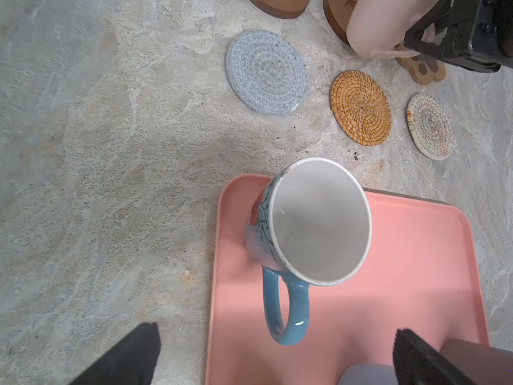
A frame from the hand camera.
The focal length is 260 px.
the brown wooden disc near (x=337, y=7) relative to gripper: right by 0.096 meters, up by 0.140 meters, forward by 0.393 meters
forward TCP travel left to the salmon-pink tray near (x=419, y=262): 0.206 meters
forward gap from the fingertips along the tool axis to the blue mug near (x=319, y=222): 0.134 meters
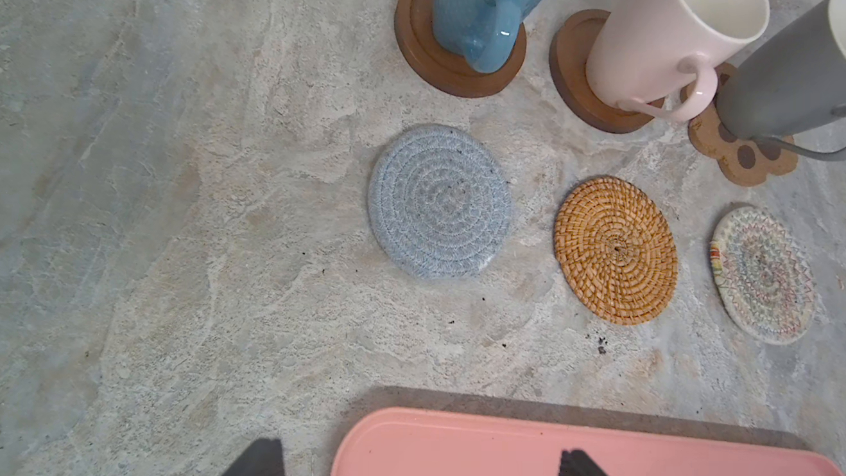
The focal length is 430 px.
forward TCP travel left to the grey-blue coaster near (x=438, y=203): 0.212 meters
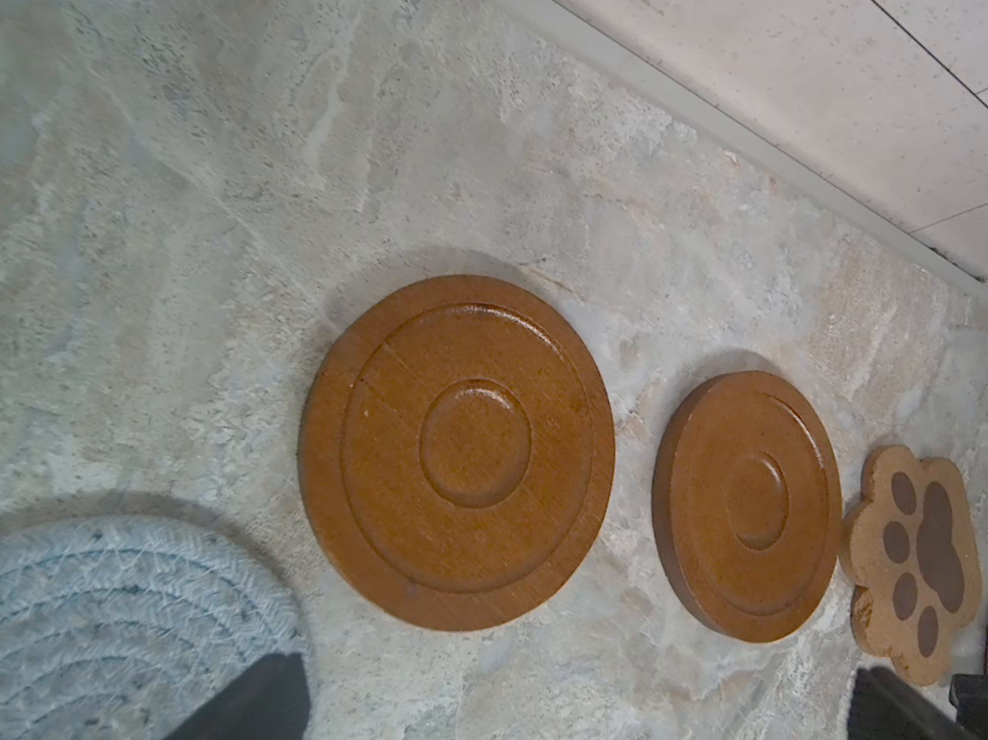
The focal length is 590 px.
forward TCP travel left to the wooden disc: 0.104 meters
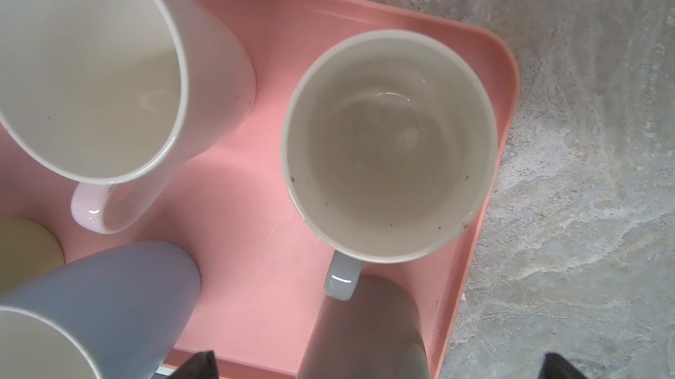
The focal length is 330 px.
forward TCP travel left to the grey mug: 0.145 meters
